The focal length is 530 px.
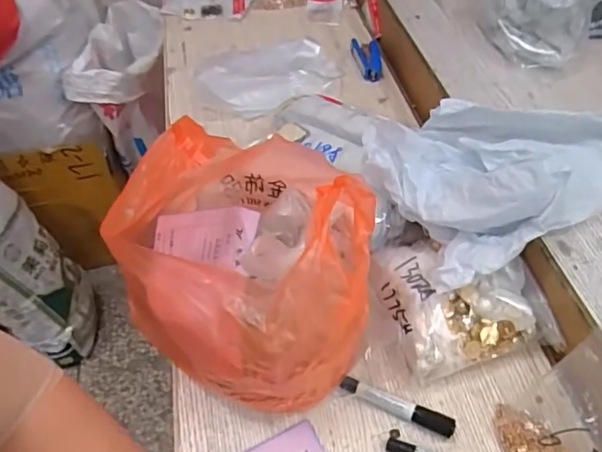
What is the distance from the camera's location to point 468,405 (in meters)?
0.585

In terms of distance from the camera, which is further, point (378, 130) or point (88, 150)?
point (88, 150)

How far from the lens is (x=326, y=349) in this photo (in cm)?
50.1

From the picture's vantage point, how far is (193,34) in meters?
1.143

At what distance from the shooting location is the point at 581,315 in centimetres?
55.8

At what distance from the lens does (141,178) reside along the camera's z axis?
19.23 inches

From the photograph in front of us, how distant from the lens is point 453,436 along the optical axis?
560 millimetres

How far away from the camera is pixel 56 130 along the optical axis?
130.7cm

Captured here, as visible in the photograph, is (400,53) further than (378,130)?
Yes

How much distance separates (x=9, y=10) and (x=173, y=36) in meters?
0.321

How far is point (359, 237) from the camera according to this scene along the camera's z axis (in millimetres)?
519

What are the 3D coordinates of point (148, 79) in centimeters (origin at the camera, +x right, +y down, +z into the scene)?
(-35.2, -33.9, 124.4)

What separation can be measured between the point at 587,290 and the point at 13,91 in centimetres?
125.4

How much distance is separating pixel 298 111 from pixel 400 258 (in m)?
0.286

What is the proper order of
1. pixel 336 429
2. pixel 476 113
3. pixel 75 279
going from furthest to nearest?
pixel 75 279 > pixel 476 113 > pixel 336 429

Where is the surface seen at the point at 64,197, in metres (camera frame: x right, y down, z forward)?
(-0.623, -0.075, 1.431)

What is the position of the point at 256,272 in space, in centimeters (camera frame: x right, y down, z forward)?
(-3.9, 4.1, 47.3)

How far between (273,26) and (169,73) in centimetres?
26.2

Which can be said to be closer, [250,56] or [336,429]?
[336,429]

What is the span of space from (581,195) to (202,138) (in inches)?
17.30

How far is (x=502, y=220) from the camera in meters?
0.574

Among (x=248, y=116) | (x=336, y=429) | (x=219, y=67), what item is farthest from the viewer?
(x=219, y=67)

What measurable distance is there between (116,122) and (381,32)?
694mm
